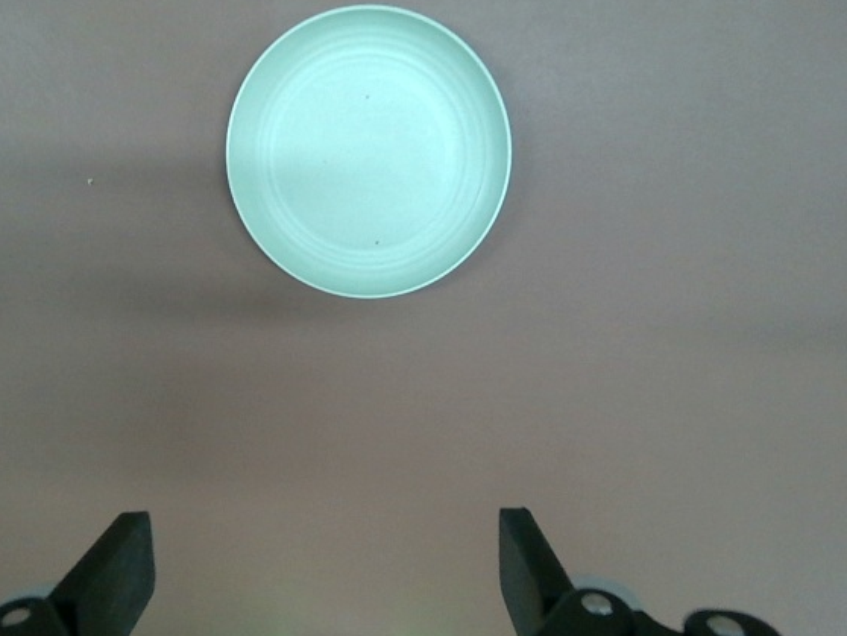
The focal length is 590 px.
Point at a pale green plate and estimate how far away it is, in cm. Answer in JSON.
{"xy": [369, 134], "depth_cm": 47.7}
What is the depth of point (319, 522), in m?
0.600
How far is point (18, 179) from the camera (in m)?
0.500
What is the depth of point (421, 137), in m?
0.476
